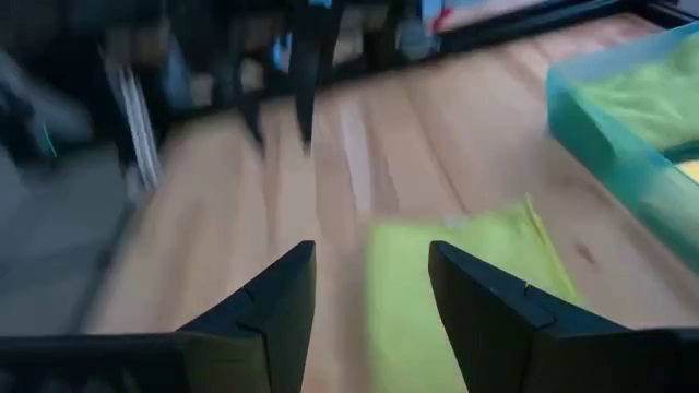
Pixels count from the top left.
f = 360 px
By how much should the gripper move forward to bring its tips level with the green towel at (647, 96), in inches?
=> 9.1 in.
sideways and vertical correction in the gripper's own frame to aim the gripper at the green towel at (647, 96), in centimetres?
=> Right by 25.8 cm / up by 2.9 cm.
